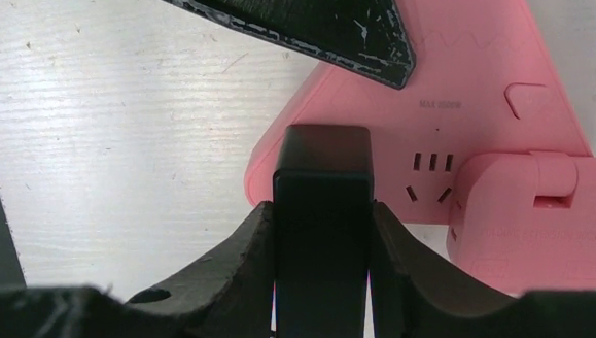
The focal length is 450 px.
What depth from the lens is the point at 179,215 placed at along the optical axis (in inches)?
9.69

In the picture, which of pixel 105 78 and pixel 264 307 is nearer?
pixel 264 307

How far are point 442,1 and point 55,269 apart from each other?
256 mm

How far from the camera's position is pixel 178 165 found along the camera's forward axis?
0.238 meters

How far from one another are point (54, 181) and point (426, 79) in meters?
0.207

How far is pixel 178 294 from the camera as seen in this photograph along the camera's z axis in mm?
77

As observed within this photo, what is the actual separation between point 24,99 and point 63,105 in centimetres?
2.2

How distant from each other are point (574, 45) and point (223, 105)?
166 mm

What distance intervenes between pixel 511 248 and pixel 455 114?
0.056m

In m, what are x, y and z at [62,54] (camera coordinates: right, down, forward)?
(-0.119, -0.058, 0.230)

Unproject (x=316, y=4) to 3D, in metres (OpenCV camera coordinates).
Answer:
(0.006, -0.054, 0.144)

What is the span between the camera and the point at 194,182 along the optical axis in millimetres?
239

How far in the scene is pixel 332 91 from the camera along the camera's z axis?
0.170m

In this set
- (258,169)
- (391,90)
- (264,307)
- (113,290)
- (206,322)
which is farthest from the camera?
(113,290)

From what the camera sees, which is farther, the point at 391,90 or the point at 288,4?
the point at 391,90

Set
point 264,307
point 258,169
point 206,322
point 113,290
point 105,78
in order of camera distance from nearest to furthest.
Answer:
point 206,322 → point 264,307 → point 258,169 → point 105,78 → point 113,290

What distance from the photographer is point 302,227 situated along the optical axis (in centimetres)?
14.2

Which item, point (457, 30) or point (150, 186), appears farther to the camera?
point (150, 186)

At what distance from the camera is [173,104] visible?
0.228m

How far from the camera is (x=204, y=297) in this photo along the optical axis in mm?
74

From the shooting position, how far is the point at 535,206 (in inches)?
6.41

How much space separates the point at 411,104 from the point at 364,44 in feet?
0.103

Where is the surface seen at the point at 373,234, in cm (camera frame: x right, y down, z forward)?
(2.2, 1.9, 12.9)
